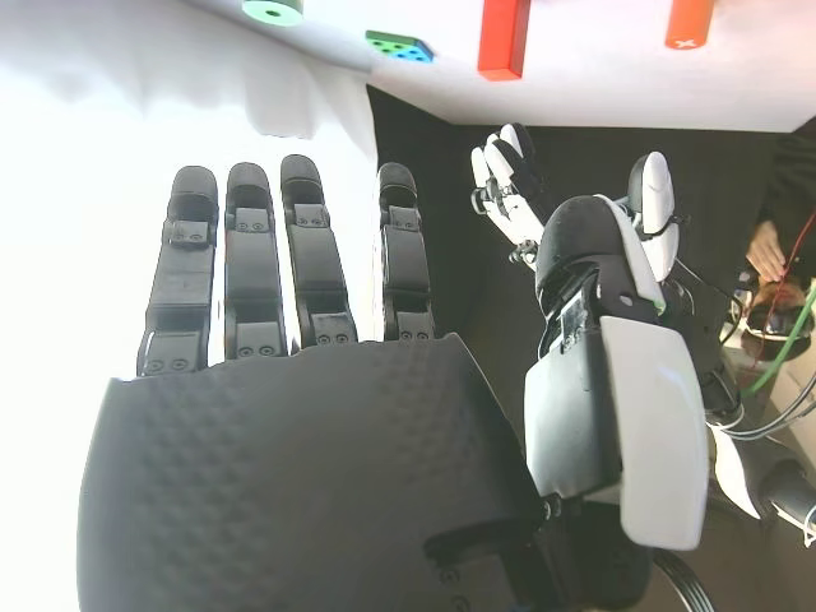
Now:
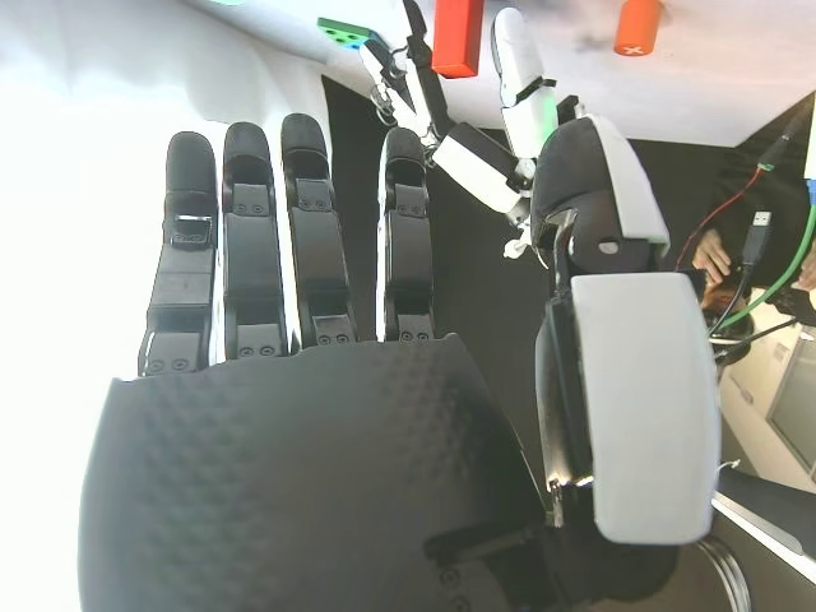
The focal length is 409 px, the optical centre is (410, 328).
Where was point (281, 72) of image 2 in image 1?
[328, 84]
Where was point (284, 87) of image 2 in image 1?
[332, 98]
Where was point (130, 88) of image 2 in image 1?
[195, 110]
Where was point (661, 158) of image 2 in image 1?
[710, 147]
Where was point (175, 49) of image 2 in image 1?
[233, 70]
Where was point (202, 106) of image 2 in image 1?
[257, 122]
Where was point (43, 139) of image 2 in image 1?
[121, 162]
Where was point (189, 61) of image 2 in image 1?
[246, 81]
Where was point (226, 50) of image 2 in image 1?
[279, 67]
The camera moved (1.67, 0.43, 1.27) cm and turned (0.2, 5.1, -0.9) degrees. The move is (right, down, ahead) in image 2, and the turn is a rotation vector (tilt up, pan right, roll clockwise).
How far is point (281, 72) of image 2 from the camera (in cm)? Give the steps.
Same point in image 1: (328, 84)
Lens distortion: too large to triangulate
Depth ≈ 51.5 cm
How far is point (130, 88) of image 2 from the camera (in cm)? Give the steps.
Same point in image 1: (195, 110)
Lens distortion: too large to triangulate
Depth ≈ 36.7 cm
